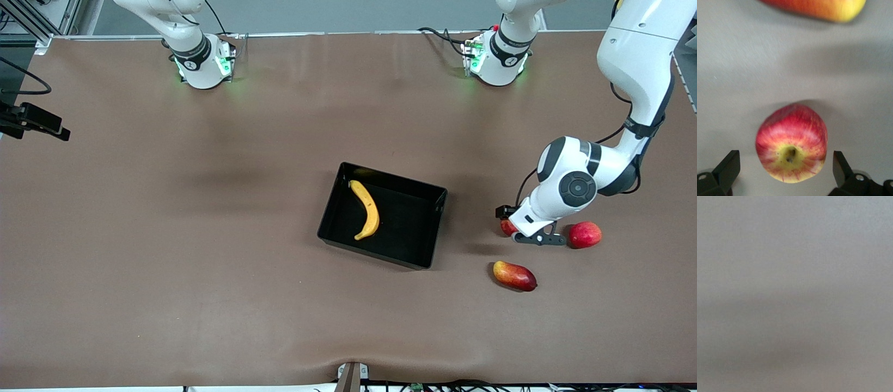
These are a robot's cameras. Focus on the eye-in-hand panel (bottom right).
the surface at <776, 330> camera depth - 0.63 m
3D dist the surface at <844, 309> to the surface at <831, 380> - 0.14 m
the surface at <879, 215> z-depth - 0.57 m
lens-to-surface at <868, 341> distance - 0.61 m
